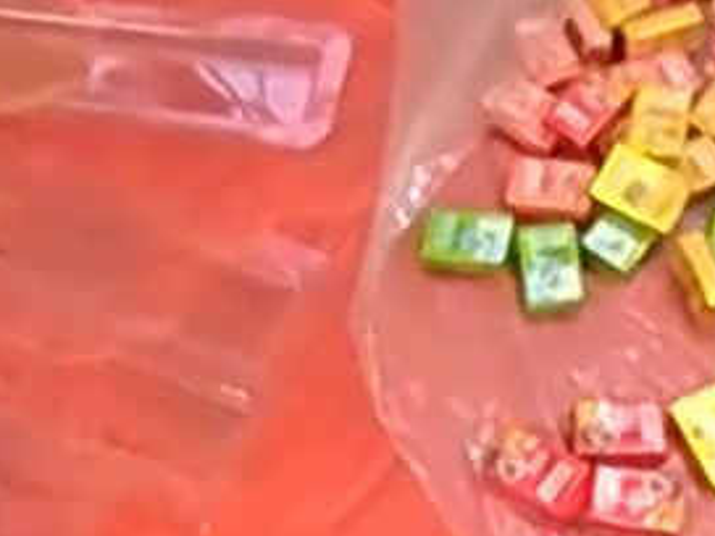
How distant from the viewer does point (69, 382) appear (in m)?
0.469

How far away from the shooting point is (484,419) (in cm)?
44.0

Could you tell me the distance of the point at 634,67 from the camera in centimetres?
48.8

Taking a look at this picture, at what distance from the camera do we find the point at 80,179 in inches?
19.72

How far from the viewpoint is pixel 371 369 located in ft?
1.424

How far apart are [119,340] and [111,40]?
105 mm

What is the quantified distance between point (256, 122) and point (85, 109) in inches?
2.14

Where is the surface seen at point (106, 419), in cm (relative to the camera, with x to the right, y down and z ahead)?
(-7.1, 4.3, 46.2)

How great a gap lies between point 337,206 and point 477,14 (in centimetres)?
7.1

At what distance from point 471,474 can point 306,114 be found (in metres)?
0.133

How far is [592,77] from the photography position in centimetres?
48.2

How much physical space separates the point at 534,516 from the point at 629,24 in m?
0.159

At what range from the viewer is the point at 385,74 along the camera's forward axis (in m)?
0.494

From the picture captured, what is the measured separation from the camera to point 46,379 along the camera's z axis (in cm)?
47.0

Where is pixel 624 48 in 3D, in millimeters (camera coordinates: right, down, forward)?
(82, -67, 488)

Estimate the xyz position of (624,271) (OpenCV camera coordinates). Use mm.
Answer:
(76, 1, 455)

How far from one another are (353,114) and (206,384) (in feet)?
0.313

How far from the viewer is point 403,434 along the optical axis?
1.406 ft
